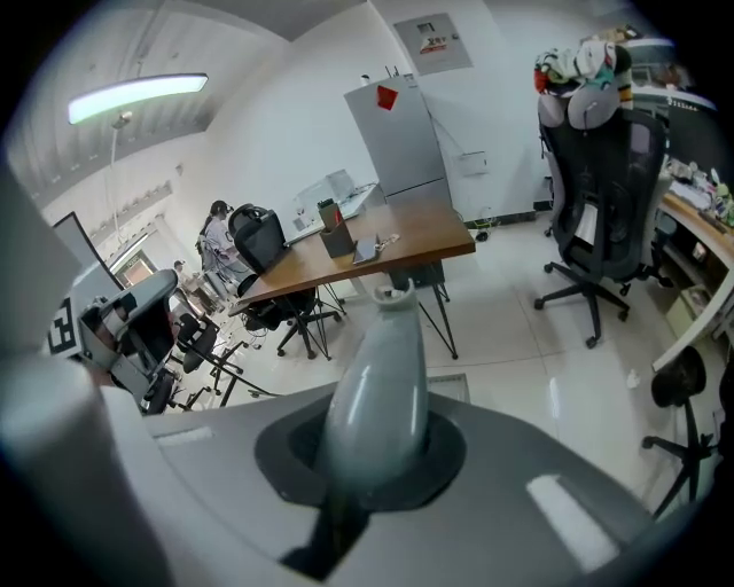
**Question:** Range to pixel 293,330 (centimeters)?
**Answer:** Maybe 147.4 cm.

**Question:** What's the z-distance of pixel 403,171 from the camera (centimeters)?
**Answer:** It's about 114.9 cm away.

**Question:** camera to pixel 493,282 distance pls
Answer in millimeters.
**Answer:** Depth: 1120 mm.

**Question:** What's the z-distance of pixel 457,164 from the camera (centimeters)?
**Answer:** Depth: 128.2 cm.

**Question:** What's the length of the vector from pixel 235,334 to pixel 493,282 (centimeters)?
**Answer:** Roughly 307.0 cm in a straight line.

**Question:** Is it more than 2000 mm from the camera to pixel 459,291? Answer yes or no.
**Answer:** no

